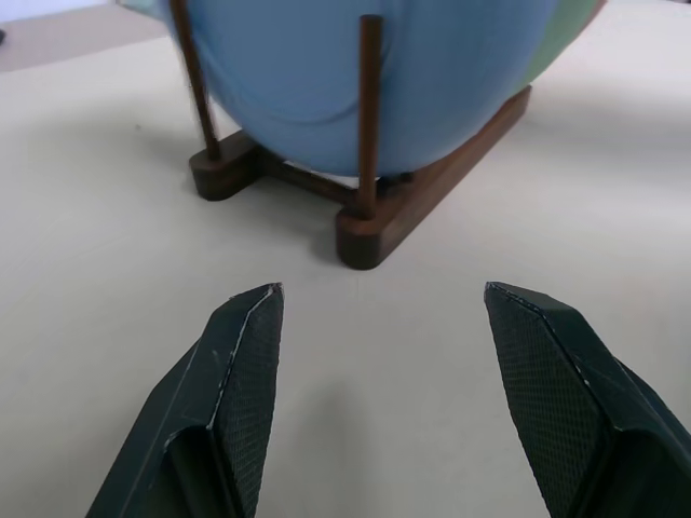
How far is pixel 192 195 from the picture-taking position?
23.1 centimetres

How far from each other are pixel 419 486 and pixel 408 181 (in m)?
0.131

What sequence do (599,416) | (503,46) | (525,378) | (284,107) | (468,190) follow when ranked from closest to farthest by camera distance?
(599,416)
(525,378)
(503,46)
(284,107)
(468,190)

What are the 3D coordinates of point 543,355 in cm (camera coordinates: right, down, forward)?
(3.4, 1.7, 7.3)

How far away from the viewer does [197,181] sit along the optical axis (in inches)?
8.77

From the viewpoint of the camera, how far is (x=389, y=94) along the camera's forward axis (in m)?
0.145

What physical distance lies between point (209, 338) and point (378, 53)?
0.105 m

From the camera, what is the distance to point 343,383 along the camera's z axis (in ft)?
0.467

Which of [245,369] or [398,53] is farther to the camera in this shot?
[398,53]

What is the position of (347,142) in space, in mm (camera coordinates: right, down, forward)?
(1, -47, 171)

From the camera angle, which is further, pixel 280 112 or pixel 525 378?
pixel 280 112

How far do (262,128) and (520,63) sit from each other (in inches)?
4.34

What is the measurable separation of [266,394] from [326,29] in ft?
0.389

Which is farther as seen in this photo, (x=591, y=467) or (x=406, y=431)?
(x=406, y=431)

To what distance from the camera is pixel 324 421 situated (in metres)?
0.131

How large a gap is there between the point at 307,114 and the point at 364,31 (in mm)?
49

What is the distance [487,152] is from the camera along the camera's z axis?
10.65 inches

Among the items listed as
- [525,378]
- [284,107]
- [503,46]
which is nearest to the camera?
[525,378]

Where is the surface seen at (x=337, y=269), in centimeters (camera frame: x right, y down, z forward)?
(-0.4, 0.4, 19.2)

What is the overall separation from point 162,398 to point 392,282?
134 millimetres

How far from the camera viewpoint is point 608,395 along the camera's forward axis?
6.1cm

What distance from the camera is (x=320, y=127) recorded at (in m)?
0.173

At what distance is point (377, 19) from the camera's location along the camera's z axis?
12.7 cm
